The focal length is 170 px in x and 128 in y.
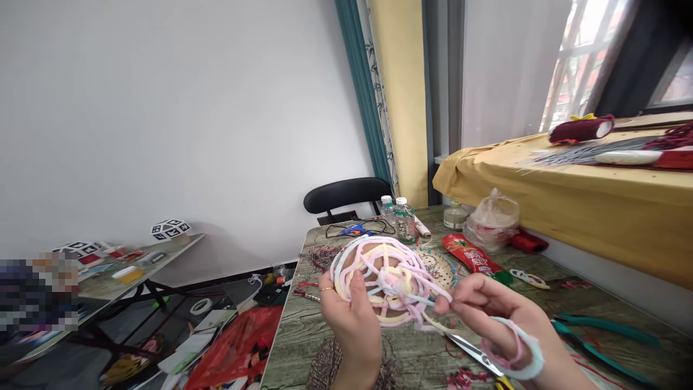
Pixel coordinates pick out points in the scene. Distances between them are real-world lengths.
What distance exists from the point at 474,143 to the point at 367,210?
745 mm

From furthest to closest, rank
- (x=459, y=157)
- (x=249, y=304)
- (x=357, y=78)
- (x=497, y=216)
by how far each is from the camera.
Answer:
(x=249, y=304)
(x=357, y=78)
(x=459, y=157)
(x=497, y=216)

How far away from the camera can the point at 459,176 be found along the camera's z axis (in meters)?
0.589

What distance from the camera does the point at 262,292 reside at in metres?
1.114

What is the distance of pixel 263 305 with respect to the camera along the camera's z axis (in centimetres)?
106.2

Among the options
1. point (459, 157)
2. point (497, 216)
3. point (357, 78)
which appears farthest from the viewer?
point (357, 78)

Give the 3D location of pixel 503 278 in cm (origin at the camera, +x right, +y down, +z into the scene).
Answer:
(37.4, 26.2, 40.7)

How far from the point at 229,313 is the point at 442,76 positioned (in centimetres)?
194.8

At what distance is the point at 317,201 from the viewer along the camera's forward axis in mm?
887

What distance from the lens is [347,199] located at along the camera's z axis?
3.000ft

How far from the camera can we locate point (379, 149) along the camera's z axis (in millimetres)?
799

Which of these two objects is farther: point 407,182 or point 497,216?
point 407,182

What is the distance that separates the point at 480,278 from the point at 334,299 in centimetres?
15.9

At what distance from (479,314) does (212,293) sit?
177.3 centimetres

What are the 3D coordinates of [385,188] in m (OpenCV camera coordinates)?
(0.208, -0.051, 0.920)

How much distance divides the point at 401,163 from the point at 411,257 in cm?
54.6

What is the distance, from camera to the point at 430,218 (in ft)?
2.381

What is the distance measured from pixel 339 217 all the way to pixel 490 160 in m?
0.854

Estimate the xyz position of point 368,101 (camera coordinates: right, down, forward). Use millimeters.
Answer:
(91, -506, 695)

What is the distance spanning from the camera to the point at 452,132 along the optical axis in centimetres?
60.0

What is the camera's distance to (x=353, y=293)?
8.01 inches

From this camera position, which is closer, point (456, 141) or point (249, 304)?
point (456, 141)

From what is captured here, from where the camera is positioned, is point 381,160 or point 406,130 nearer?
point 406,130
